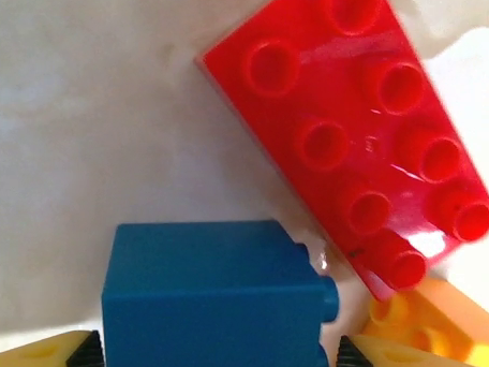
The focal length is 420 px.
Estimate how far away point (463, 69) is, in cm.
9.7
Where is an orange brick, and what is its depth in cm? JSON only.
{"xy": [439, 336], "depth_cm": 8.9}
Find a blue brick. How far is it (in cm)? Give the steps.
Position in the image: (208, 331)
Endpoints: (104, 334), (336, 317)
Size in pixels = √((336 − 104)² + (334 − 317)²) = 233 px
Actual size ≈ 4.2 cm
Depth = focal length × actual size / size in pixels = 420 × 4.2 / 233 = 7.6 cm
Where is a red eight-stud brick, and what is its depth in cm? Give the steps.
Position in the image: (353, 127)
Endpoints: (290, 183), (429, 78)
Size in pixels = √((429 − 290)² + (183 − 78)²) = 174 px
Actual size ≈ 3.0 cm
Depth = focal length × actual size / size in pixels = 420 × 3.0 / 174 = 7.2 cm
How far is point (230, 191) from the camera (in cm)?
9.9
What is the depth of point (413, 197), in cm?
8.4
